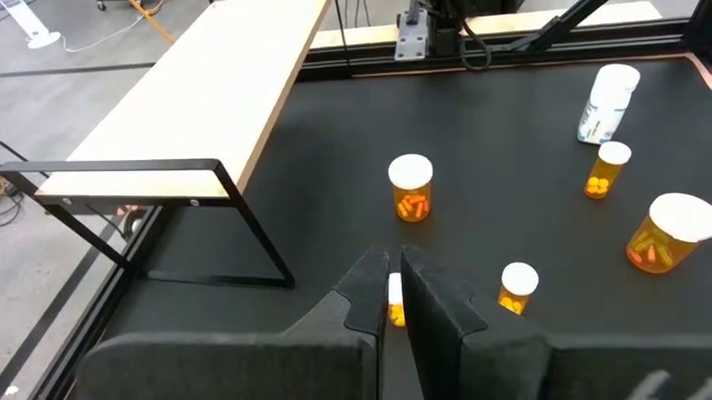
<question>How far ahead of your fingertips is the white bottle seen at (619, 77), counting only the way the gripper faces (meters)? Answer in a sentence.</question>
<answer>The white bottle seen at (619, 77) lies ahead of the gripper tips, along the gripper axis, by 0.320 meters.</answer>
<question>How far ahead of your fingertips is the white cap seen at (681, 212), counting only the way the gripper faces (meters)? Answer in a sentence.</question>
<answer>The white cap seen at (681, 212) lies ahead of the gripper tips, along the gripper axis, by 0.181 meters.</answer>
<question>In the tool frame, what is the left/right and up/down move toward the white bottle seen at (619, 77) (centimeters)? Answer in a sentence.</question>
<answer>To line the gripper up with the white bottle seen at (619, 77) in its own frame, it should move 27.4 centimeters right and 5.3 centimeters up.</answer>
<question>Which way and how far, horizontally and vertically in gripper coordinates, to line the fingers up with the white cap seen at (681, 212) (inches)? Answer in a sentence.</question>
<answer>The sideways and vertical offset from the gripper's axis to the white cap seen at (681, 212) is 10.1 inches right and 2.1 inches down.</answer>
